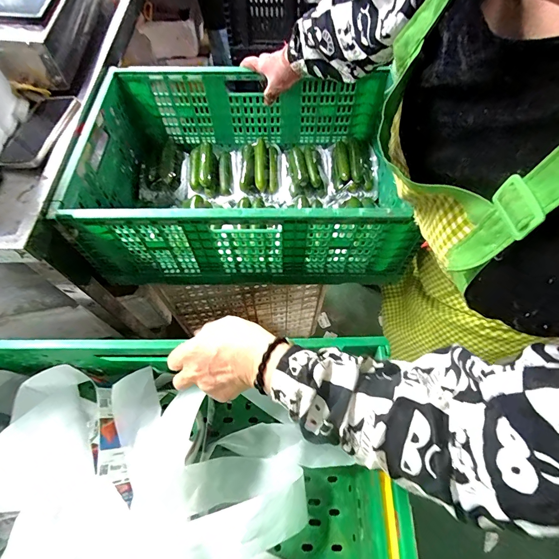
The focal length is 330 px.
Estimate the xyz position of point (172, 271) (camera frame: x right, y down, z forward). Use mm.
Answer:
(-212, -16, 655)

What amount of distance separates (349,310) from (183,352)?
952 mm

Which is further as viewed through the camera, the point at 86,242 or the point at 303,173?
the point at 303,173

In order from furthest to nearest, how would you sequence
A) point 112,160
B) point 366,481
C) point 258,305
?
point 258,305
point 112,160
point 366,481

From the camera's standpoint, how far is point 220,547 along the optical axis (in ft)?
1.331

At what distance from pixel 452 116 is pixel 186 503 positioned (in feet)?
1.656

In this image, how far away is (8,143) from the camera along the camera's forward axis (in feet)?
1.863

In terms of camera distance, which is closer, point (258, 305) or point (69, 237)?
point (69, 237)

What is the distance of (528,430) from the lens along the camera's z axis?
0.606ft

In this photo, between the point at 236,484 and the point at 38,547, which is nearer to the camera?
the point at 38,547

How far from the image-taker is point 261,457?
1.691 ft

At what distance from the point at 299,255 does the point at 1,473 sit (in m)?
0.502

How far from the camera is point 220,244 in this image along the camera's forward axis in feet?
1.923

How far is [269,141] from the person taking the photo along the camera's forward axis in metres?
0.814

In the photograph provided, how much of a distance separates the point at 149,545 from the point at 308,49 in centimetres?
74.3

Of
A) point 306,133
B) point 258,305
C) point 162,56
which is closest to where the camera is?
point 306,133

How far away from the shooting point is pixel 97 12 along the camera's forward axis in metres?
0.809

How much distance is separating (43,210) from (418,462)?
0.576m

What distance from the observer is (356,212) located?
49.5 centimetres

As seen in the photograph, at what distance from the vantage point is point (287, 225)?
0.531 metres

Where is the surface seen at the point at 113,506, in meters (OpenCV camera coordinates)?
(-0.214, 0.293, 0.430)

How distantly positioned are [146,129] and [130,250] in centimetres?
35.6

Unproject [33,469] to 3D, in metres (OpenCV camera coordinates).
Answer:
(-0.299, 0.232, 0.405)
